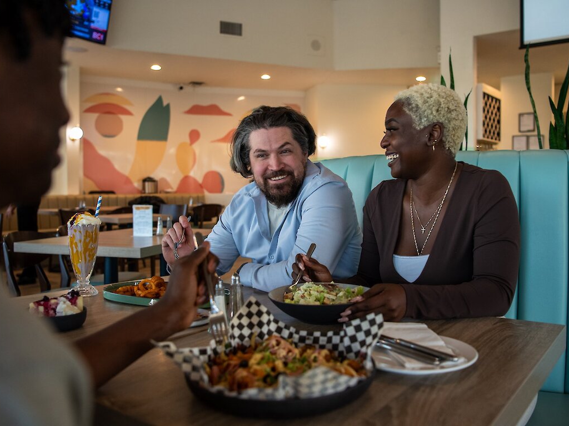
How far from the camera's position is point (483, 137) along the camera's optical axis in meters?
7.34

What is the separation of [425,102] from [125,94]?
8806 mm

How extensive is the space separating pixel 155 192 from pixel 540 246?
8691 mm

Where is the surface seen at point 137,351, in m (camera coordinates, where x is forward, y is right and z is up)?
(0.77, -0.23, -0.21)

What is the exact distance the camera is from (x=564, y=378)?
66.7 inches

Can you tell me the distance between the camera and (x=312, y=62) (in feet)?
28.9

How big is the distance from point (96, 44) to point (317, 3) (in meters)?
3.91

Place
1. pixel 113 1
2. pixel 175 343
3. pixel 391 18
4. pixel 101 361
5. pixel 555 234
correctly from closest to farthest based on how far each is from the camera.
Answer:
pixel 101 361, pixel 175 343, pixel 555 234, pixel 113 1, pixel 391 18

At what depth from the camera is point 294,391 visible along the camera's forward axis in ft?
2.06

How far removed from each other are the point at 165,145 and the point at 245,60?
2751mm

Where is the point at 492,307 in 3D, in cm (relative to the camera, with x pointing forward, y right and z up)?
(126, 53, -24)

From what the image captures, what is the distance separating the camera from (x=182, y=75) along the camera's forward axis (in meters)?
9.25

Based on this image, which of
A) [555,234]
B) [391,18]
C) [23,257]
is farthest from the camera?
[391,18]

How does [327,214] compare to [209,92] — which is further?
[209,92]

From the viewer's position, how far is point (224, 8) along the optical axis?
821 cm

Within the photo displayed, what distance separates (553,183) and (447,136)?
44 centimetres

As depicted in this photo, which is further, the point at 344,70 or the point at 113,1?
the point at 344,70

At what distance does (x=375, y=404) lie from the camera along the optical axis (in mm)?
706

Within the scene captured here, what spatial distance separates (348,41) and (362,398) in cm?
891

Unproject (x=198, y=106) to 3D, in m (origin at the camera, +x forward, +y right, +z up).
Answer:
(10.27, -1.76, 2.20)

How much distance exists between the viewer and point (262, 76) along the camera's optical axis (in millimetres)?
9443

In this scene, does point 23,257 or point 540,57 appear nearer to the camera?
point 23,257

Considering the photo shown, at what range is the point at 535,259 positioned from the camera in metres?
1.79
